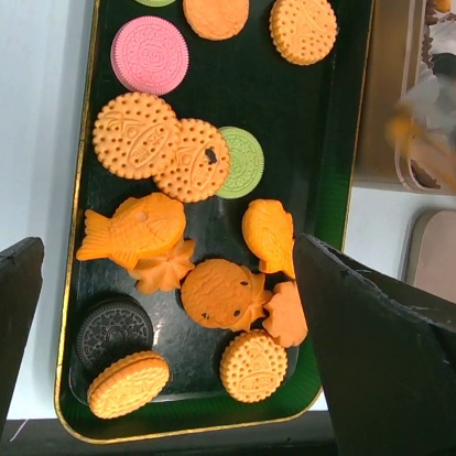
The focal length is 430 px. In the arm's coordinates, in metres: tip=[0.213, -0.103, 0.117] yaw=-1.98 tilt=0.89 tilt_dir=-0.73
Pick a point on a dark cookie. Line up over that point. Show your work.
Dark cookie: at (116, 329)
Spot straight below the gripper: (107, 219)
Gap right in the image ≈ 0.005 m
Gap up in the image ≈ -0.063 m
Image right, in the arm's axes = (cos(yaw), sin(yaw)) = (cos(-1.98), sin(-1.98)) = (-0.398, -0.917)
Image up, in the arm's axes = (-sin(yaw), cos(yaw)) = (0.917, -0.398)
Move = gap right · image right + gap up · image up = 0.005 · (-0.398, -0.917) + (-0.063) · (0.917, -0.398) = (-0.060, 0.020) m
Target = tip + move = (0.213, -0.103) + (-0.060, 0.020) = (0.153, -0.083) m
Distance to move = √((-0.060)² + 0.020²) = 0.063 m
Already lined up (within 0.02 m)? 0.063 ≥ 0.02, so no
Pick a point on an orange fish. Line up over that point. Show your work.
Orange fish: at (148, 225)
Spot straight below the gripper: (107, 219)
Gap right in the image ≈ 0.020 m
Gap up in the image ≈ -0.003 m
Image right, in the arm's axes = (cos(yaw), sin(yaw)) = (cos(-1.98), sin(-1.98)) = (-0.398, -0.917)
Image up, in the arm's axes = (-sin(yaw), cos(yaw)) = (0.917, -0.398)
Move = gap right · image right + gap up · image up = 0.020 · (-0.398, -0.917) + (-0.003) · (0.917, -0.398) = (-0.011, -0.017) m
Target = tip + move = (0.213, -0.103) + (-0.011, -0.017) = (0.202, -0.120) m
Distance to move = √((-0.011)² + (-0.017)²) = 0.02025 m
Already lined up (within 0.02 m)? 0.02025 ≥ 0.02, so no
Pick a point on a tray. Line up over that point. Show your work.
Tray: at (302, 111)
Spot straight below the gripper: (107, 219)
Gap right in the image ≈ 0.138 m
Gap up in the image ≈ 0.066 m
Image right, in the arm's axes = (cos(yaw), sin(yaw)) = (cos(-1.98), sin(-1.98)) = (-0.398, -0.917)
Image up, in the arm's axes = (-sin(yaw), cos(yaw)) = (0.917, -0.398)
Move = gap right · image right + gap up · image up = 0.138 · (-0.398, -0.917) + 0.066 · (0.917, -0.398) = (0.006, -0.153) m
Target = tip + move = (0.213, -0.103) + (0.006, -0.153) = (0.219, -0.256) m
Distance to move = √(0.006² + (-0.153)²) = 0.153 m
Already lined up (within 0.02 m)? 0.153 ≥ 0.02, so no
